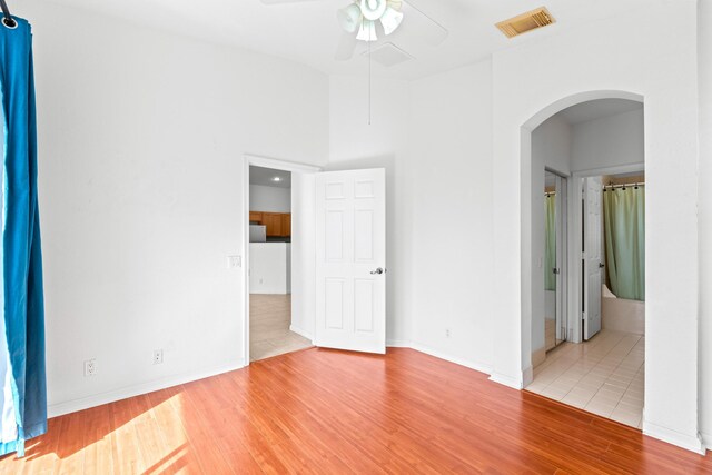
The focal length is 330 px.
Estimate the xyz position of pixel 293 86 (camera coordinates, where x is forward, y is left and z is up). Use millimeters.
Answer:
(3840, 733, 1764)

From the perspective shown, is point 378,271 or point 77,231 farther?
point 378,271

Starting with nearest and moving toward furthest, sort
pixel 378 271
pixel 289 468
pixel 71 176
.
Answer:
pixel 289 468 < pixel 71 176 < pixel 378 271

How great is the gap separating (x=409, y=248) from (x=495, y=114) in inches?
68.2

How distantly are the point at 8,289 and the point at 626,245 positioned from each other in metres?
7.35

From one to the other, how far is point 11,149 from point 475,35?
361 cm

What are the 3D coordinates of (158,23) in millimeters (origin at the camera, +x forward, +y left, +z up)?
(2906, 1743, 1885)

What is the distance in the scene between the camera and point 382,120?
4.08m

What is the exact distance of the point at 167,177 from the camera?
9.92 feet

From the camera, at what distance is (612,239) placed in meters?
5.47

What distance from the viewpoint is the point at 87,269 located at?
2.66 metres

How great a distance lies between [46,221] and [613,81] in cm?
447

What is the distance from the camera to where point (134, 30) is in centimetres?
287

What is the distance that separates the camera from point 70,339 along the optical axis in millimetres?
2590

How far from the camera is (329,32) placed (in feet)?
10.0

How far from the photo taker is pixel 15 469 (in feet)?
6.47

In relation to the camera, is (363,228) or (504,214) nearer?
(504,214)

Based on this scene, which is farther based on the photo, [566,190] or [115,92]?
[566,190]

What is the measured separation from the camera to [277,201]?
9117 mm

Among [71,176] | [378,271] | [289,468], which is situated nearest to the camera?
[289,468]

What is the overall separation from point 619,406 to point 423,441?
1.76 metres

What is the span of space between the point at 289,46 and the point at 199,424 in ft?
11.4

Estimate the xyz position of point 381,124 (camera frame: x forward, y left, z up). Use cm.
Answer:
(409, -31, 141)
